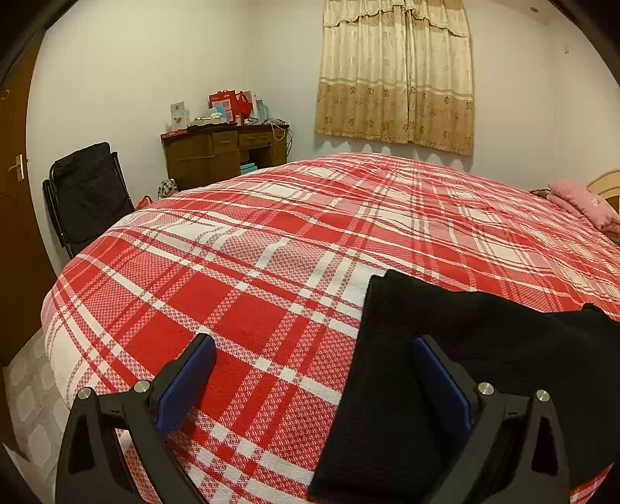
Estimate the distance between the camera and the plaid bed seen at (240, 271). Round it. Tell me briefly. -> 6 in.
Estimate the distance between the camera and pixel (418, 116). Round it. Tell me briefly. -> 64 in.
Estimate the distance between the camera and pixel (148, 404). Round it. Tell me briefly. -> 2 in.
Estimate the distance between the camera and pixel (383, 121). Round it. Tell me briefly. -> 70 in.
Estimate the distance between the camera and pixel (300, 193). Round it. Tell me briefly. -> 12 in.
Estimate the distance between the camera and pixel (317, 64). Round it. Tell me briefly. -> 68 in.
